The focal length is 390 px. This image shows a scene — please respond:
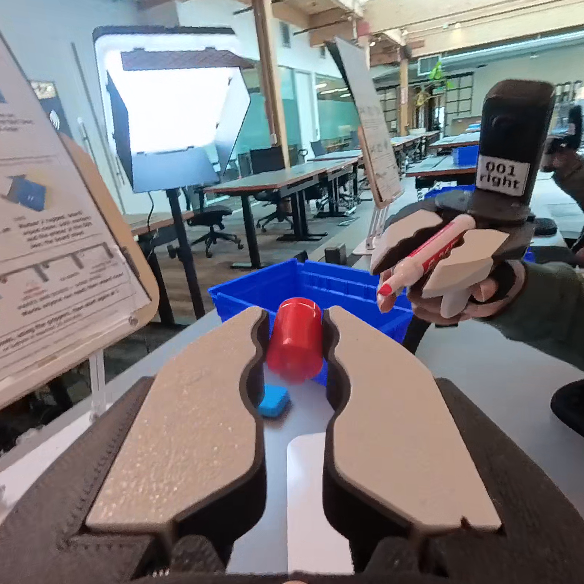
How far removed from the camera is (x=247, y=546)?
1.068 ft

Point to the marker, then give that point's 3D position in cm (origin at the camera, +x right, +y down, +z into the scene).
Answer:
(421, 264), at (8.5, -1.6, 26.1)

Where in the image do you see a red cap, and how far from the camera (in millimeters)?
[293, 346], 117 millimeters

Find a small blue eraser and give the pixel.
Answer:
[273, 401]

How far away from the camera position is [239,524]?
0.224ft

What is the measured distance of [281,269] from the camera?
0.799 m

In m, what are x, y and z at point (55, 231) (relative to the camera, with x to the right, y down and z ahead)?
(-0.247, -0.059, 0.422)

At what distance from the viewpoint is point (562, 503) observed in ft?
0.205

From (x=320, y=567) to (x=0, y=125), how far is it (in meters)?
0.508

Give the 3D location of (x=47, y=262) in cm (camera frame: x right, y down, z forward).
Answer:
(-24.7, -2.6, 40.5)

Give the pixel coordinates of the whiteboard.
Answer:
(312, 504)

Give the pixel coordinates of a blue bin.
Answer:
(259, 297)

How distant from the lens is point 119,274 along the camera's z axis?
0.469m

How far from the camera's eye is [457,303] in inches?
11.34

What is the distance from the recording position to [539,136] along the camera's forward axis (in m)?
0.292

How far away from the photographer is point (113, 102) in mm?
628
